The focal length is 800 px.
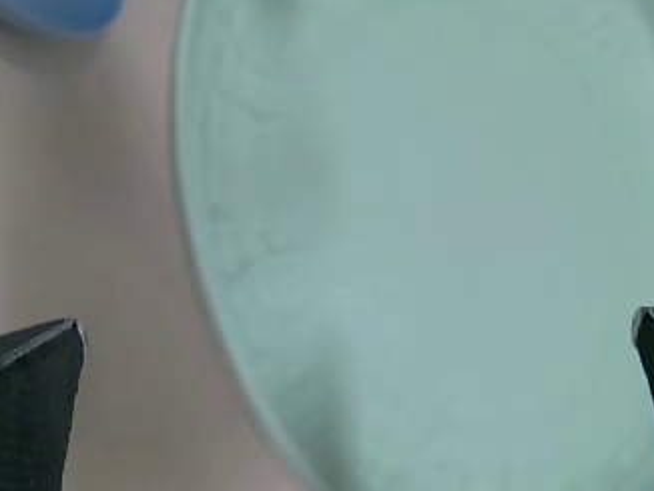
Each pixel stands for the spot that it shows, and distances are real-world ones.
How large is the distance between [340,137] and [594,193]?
0.084 m

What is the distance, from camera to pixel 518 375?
195 mm

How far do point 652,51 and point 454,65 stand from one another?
0.078m

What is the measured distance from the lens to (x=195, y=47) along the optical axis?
0.523 ft

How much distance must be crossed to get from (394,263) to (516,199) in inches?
1.80

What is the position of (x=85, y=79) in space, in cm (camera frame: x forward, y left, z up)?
(38.0, 11.6, 8.0)

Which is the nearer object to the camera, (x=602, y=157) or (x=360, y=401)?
(x=360, y=401)

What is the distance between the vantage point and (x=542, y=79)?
0.226m

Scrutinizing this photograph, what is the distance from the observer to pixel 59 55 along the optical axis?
1.194ft

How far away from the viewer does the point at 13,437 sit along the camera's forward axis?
7.3cm

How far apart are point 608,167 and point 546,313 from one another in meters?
0.054

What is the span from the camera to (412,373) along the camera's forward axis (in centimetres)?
17.8

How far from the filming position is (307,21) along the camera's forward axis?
7.29 inches

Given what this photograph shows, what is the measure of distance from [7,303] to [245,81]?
0.152m

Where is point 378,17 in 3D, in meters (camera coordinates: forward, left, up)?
(0.199, -0.012, 0.056)

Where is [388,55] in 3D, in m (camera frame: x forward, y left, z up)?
(0.198, -0.015, 0.046)

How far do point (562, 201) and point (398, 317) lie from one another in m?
0.068

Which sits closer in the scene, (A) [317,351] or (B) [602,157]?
(A) [317,351]

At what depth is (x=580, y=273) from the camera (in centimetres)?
21.5

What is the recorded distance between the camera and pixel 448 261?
193mm
